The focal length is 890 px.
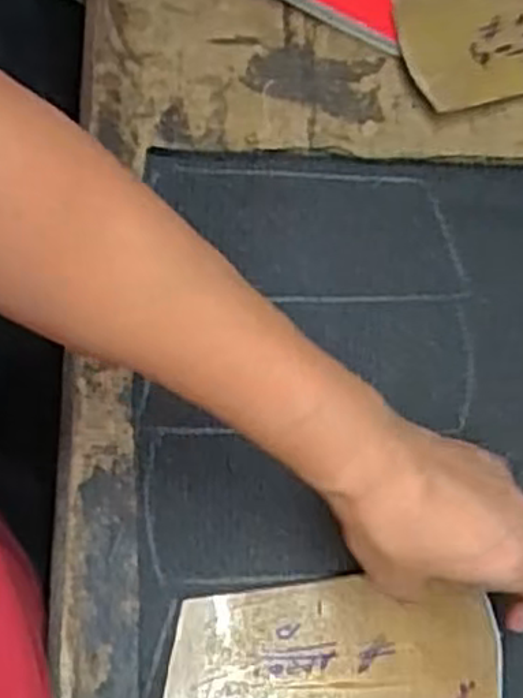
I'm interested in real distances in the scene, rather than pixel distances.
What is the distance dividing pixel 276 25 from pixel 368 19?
0.05 m

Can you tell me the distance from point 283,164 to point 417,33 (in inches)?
4.57

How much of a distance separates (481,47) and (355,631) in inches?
13.62

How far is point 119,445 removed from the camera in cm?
47.1

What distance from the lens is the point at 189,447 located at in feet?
1.54

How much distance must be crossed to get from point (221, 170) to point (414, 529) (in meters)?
0.26

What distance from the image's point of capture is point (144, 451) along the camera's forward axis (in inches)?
18.42

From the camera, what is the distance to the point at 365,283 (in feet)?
1.65

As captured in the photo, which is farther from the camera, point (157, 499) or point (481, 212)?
point (481, 212)

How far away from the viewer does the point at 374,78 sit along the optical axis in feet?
1.80

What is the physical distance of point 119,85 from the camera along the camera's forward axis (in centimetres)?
54.4

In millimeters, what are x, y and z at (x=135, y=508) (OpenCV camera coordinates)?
(-65, 83, 459)

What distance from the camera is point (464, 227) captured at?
0.52 m

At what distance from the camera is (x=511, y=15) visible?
0.55 m

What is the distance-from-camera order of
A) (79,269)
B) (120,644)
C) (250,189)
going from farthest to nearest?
(250,189) > (120,644) > (79,269)

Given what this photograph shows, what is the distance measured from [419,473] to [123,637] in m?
0.19

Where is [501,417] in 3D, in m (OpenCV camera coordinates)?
(0.129, 0.037, 0.477)

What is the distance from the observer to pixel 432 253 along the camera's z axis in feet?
1.68

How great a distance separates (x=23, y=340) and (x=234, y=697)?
1.467 feet

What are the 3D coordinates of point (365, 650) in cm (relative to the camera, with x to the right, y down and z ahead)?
(5.2, 15.0, 43.1)

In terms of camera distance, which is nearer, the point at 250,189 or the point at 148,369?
the point at 148,369

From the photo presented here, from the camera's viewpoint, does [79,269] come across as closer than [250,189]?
Yes

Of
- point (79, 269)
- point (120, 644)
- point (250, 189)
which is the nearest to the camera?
point (79, 269)
